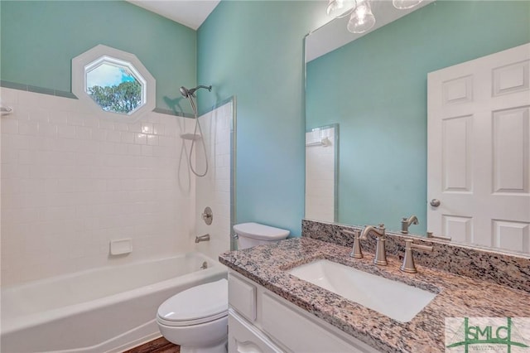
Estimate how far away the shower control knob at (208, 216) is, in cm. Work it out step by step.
Edges: (208, 206), (208, 225)
Real span ≈ 18.8 cm
Span in the image = 225 - 206 = 19 px
Focal length ≈ 240 px
Depth = focal length × real span / span in the image = 240 × 18.8 / 19 = 237.5 cm
